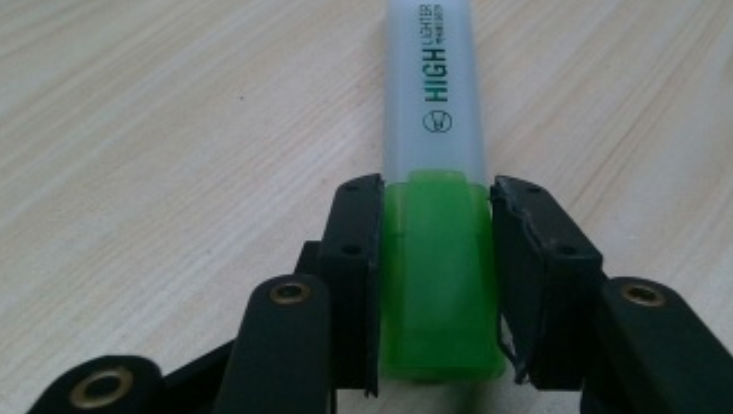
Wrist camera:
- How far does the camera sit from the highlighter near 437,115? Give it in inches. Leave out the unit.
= 4.3
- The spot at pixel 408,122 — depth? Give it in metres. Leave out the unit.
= 0.108
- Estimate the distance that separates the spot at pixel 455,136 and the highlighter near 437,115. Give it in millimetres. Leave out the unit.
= 8
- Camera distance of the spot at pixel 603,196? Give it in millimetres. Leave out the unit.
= 127
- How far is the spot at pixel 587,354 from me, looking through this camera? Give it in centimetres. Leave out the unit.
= 7.5
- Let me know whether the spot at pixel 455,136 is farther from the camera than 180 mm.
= No.
